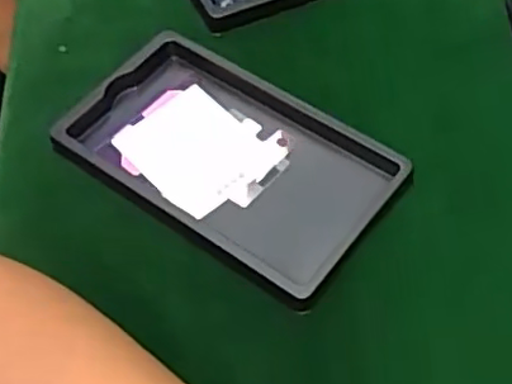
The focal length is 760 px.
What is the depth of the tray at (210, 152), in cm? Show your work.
Edge pixels: (110, 76), (361, 238)
Real span ~ 14.7 cm
Span in pixels = sqrt((361 - 110)**2 + (238 - 76)**2) = 299 px
Depth = focal length * real span / span in pixels = 760 * 14.7 / 299 = 37.4 cm
